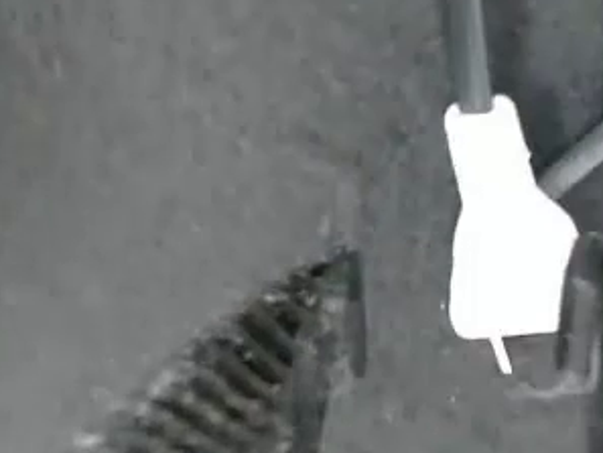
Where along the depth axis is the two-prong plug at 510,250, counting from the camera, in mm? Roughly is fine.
Approximately 130 millimeters
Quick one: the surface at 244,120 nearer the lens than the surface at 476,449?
Yes
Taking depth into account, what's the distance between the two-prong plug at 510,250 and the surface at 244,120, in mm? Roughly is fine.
Approximately 45 millimeters
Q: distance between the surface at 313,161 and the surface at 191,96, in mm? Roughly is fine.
Approximately 21 millimeters
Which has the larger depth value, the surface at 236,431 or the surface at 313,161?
The surface at 313,161
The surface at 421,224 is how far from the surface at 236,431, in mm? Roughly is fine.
Approximately 59 millimeters
